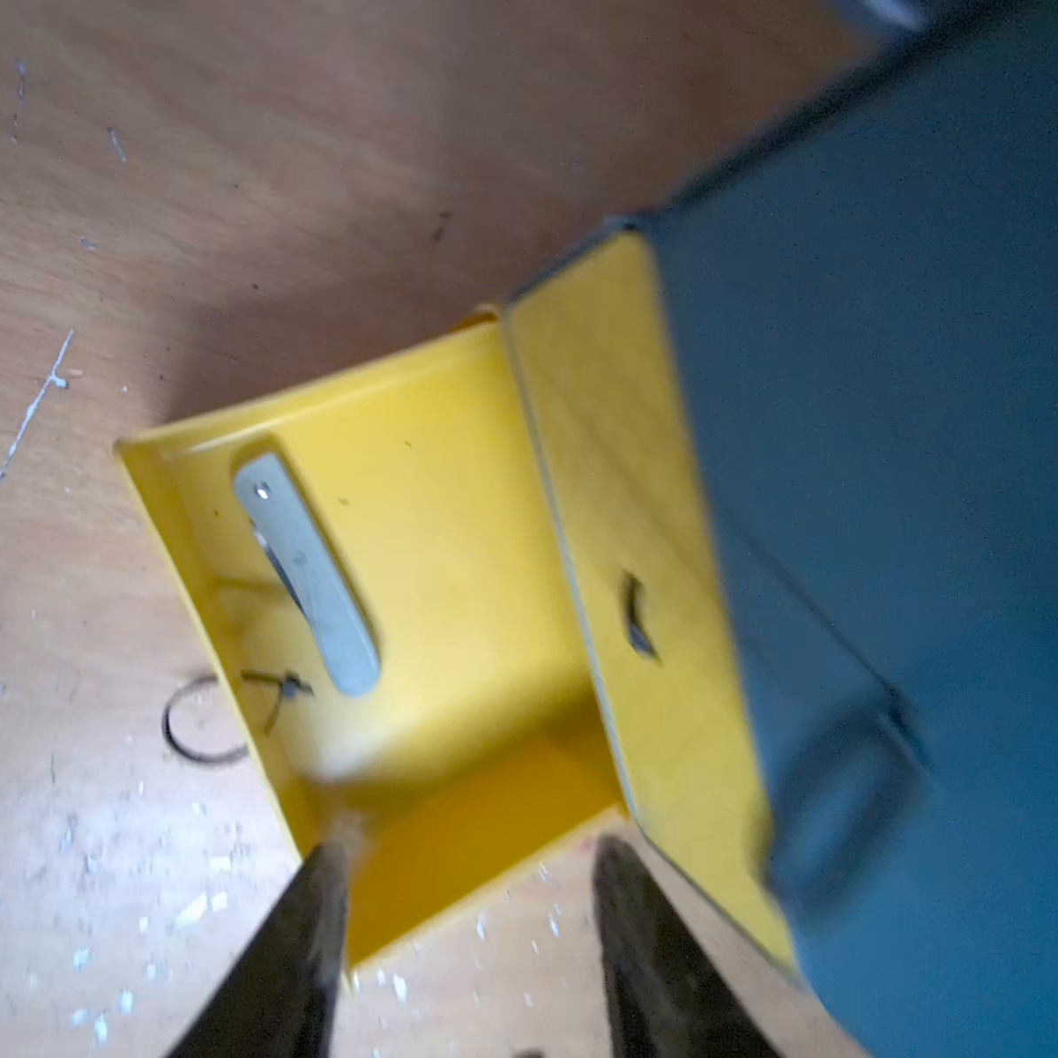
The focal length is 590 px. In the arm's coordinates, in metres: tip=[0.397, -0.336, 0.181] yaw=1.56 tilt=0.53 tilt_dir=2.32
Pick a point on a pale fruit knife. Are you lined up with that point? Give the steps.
Pale fruit knife: at (308, 573)
Going straight down, the gripper lands at: (295, 616)
Gap right in the picture ≈ 0.005 m
Gap up in the picture ≈ 0.017 m
Picture right, in the arm's axes = (cos(yaw), sin(yaw)) = (cos(1.56), sin(1.56)) = (0.011, 1.000)
Picture up, in the arm's axes = (-sin(yaw), cos(yaw)) = (-1.000, 0.011)
Move = gap right × picture right + gap up × picture up = 0.005 × (0.011, 1.000) + 0.017 × (-1.000, 0.011) = (-0.017, 0.005) m
Target = tip + move = (0.397, -0.336) + (-0.017, 0.005) = (0.380, -0.331) m
Length of the move = √((-0.017)² + 0.005²) = 0.018 m
Lined up (within 0.02 m)? 0.018 < 0.02, so yes
